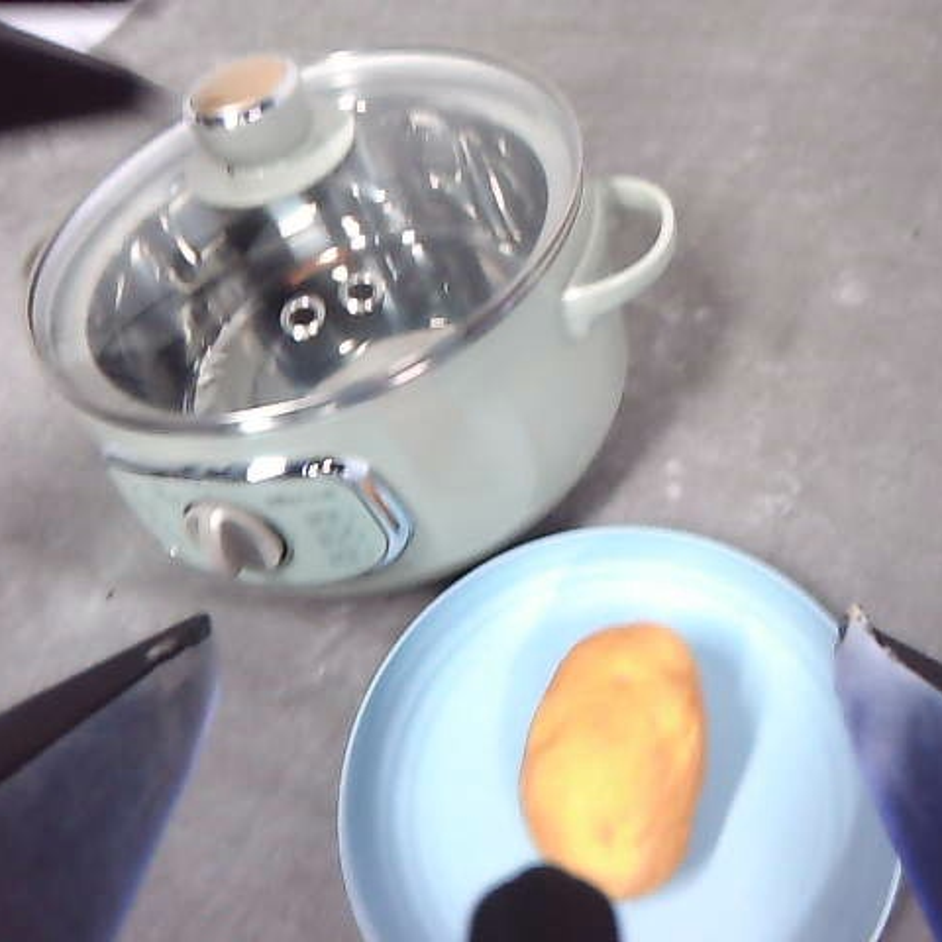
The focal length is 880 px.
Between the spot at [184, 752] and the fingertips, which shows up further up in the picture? the fingertips
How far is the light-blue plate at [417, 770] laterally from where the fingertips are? 44 millimetres left
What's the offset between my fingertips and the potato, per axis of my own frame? 29 millimetres right / 113 millimetres down / 121 millimetres forward
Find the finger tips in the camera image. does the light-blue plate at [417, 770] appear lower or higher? lower
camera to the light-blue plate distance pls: 352 millimetres
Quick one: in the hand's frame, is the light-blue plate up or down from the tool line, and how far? 166 millimetres down
